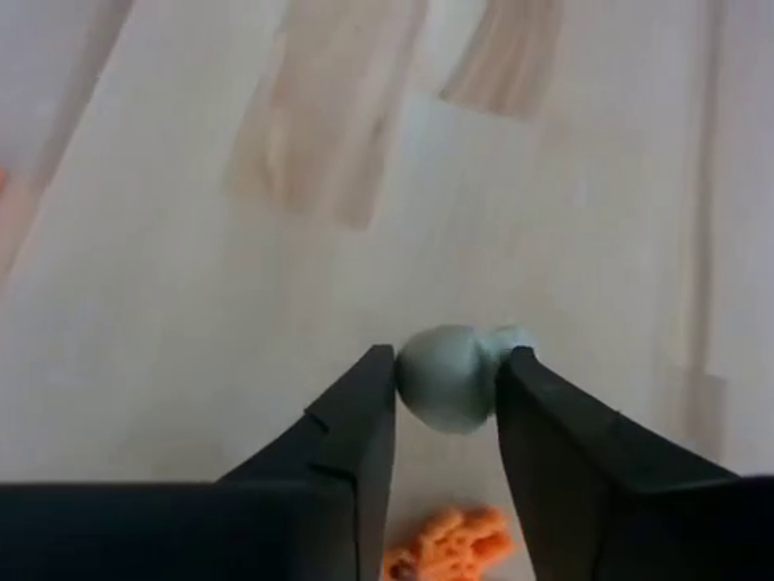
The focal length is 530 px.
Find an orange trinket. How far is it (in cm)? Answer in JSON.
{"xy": [450, 541], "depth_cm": 12.1}
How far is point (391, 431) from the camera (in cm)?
9.0
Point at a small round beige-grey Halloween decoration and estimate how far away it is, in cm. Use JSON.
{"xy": [450, 383], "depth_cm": 9.6}
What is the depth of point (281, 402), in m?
0.134
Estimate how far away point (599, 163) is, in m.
0.163
